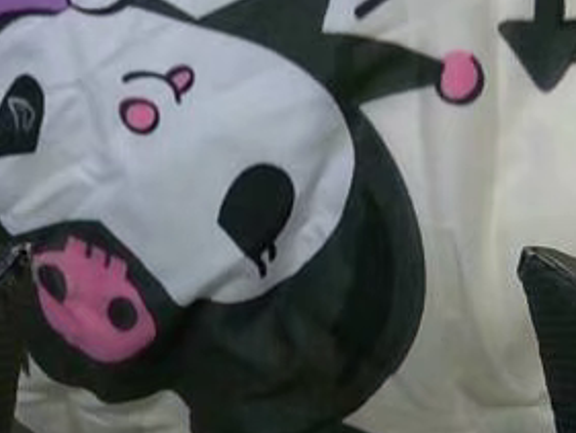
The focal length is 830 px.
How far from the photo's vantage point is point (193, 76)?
0.197m

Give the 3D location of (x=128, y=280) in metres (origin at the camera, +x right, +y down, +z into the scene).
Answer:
(-0.040, 0.016, 0.207)

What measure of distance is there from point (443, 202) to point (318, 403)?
6.1cm

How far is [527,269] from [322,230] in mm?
80

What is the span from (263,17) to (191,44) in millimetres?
18

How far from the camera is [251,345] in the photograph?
20.8 cm

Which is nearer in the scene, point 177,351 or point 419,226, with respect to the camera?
point 419,226

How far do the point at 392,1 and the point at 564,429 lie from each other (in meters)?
0.113

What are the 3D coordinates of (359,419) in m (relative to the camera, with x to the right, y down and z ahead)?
(0.017, 0.050, 0.215)

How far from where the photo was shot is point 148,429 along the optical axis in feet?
0.807

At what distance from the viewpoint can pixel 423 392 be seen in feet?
0.680

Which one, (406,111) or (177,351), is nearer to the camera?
(406,111)

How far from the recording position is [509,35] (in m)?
0.192

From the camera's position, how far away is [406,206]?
0.629ft

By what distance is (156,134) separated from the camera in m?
0.198

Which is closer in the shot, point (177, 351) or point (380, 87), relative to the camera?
point (380, 87)

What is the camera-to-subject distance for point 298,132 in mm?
193

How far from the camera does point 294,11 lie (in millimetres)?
195

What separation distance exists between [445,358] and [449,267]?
0.075 feet

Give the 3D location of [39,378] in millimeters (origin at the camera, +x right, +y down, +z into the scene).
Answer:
(-73, 48, 247)
